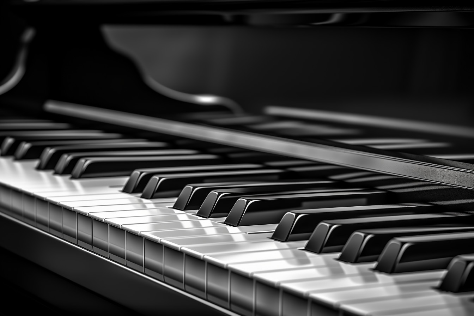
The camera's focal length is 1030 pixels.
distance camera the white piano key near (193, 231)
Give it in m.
0.49 m
